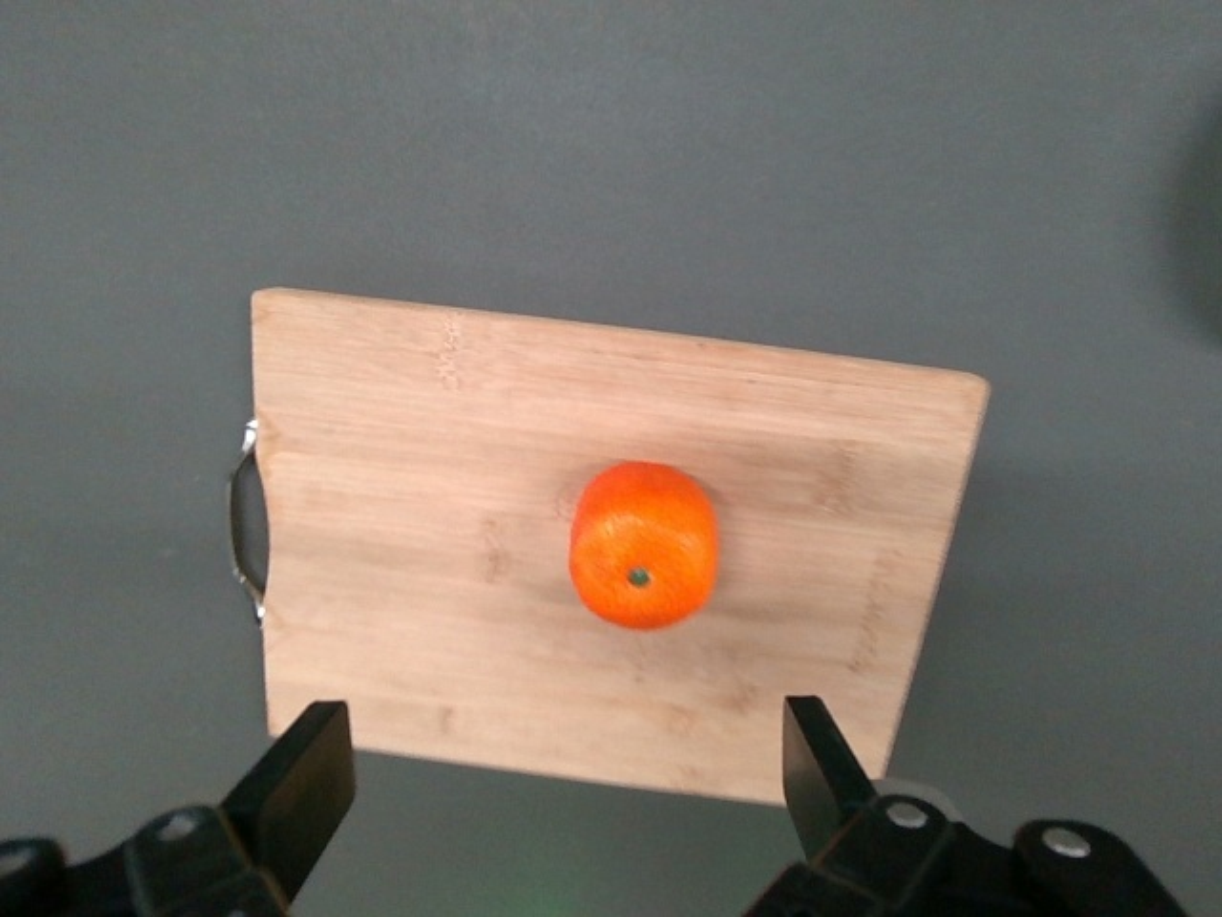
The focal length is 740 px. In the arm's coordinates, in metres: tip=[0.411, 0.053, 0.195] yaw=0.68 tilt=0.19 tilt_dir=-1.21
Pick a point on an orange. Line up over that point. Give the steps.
Orange: pixel (642, 539)
Where the gripper would land: (611, 530)
Error right in the picture ≈ 0.013 m
Error up in the picture ≈ -0.003 m
Picture right, in the arm's axes = (cos(yaw), sin(yaw)) = (cos(0.68), sin(0.68)) = (0.778, 0.629)
Picture up, in the arm's axes = (-sin(yaw), cos(yaw)) = (-0.629, 0.778)
Move = error right × picture right + error up × picture up = 0.013 × (0.778, 0.629) + (-0.003) × (-0.629, 0.778) = (0.012, 0.006) m
New position = tip + move = (0.411, 0.053) + (0.012, 0.006) = (0.423, 0.059) m
Distance to move = √(0.012² + 0.006²) = 0.013 m
Lined up before moving (within 0.02 m)? 0.013 < 0.02, so yes
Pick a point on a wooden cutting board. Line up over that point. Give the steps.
Wooden cutting board: pixel (434, 438)
Where the gripper would land: (611, 530)
Error right in the picture ≈ -0.085 m
Error up in the picture ≈ 0.025 m
Picture right, in the arm's axes = (cos(yaw), sin(yaw)) = (cos(0.68), sin(0.68)) = (0.778, 0.629)
Picture up, in the arm's axes = (-sin(yaw), cos(yaw)) = (-0.629, 0.778)
Move = error right × picture right + error up × picture up = -0.085 × (0.778, 0.629) + 0.025 × (-0.629, 0.778) = (-0.082, -0.034) m
New position = tip + move = (0.411, 0.053) + (-0.082, -0.034) = (0.329, 0.019) m
Distance to move = √((-0.082)² + (-0.034)²) = 0.089 m
Lined up before moving (within 0.02 m)? 0.089 ≥ 0.02, so no
